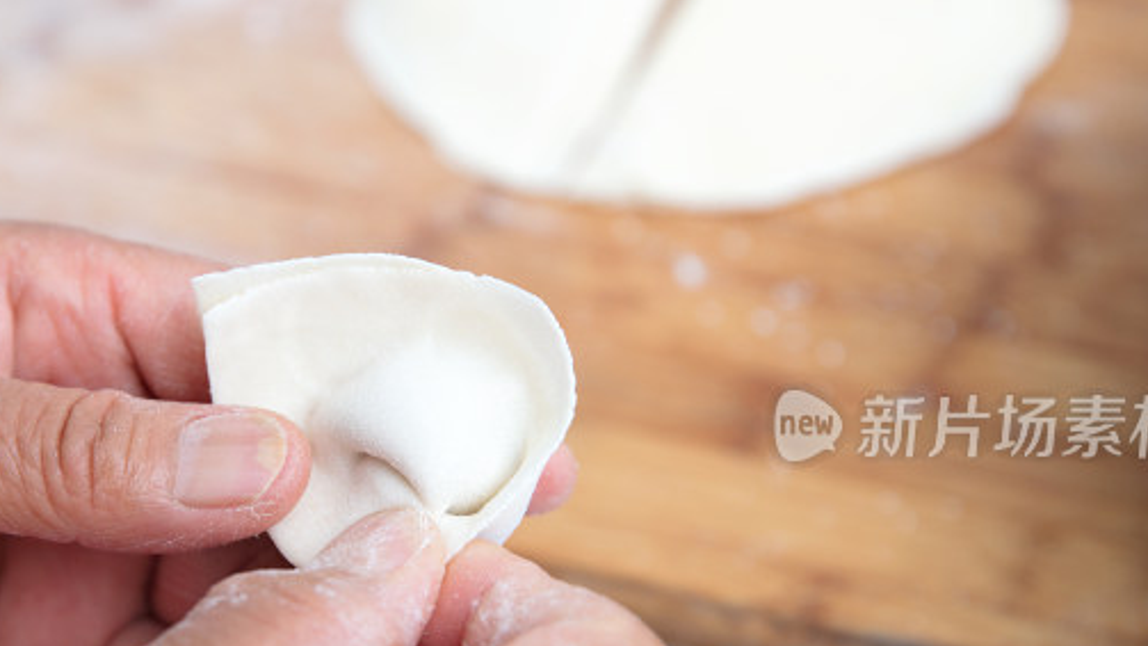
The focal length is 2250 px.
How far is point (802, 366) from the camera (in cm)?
45.2
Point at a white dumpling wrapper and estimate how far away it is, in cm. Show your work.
Position in the image: (395, 386)
Edge pixels: (199, 309), (555, 446)
Size in pixels = sqrt((555 - 199)^2 + (446 - 309)^2) = 381 px
True size ≈ 5.8 cm
Depth = focal length * true size / size in pixels = 2250 * 5.8 / 381 = 34.3 cm
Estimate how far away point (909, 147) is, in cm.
49.4
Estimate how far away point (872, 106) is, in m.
0.504
